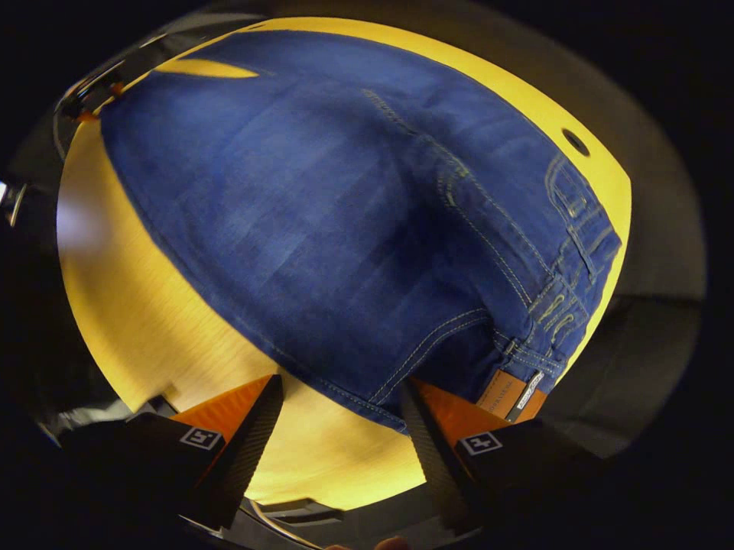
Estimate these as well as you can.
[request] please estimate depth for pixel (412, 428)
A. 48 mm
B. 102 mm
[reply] B. 102 mm
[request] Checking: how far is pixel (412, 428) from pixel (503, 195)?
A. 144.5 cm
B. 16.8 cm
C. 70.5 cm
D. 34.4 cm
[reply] B. 16.8 cm
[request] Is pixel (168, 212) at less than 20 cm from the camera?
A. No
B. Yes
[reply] B. Yes
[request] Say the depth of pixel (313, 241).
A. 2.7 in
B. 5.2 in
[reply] B. 5.2 in
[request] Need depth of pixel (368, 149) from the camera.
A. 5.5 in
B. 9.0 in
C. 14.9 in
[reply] A. 5.5 in
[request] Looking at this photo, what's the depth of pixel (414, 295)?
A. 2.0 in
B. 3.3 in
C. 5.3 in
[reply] C. 5.3 in
